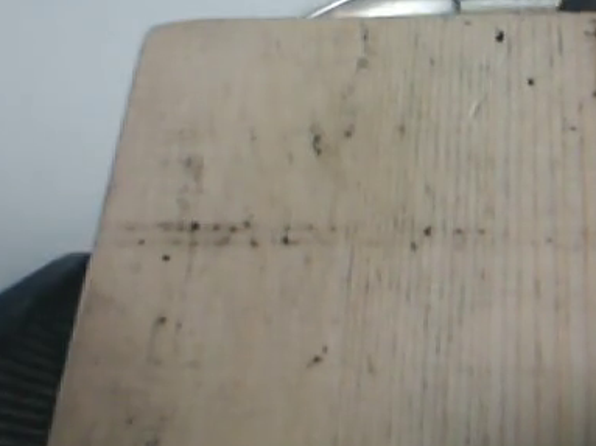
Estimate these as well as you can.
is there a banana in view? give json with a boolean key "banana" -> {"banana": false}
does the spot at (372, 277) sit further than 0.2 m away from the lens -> No
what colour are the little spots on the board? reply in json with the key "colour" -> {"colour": "black"}
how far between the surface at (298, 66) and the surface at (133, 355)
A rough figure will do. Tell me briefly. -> Roughly 0.05 m in a straight line.
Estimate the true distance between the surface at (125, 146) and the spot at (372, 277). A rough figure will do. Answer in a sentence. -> My estimate is 0.04 m.
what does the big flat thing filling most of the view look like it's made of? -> wood
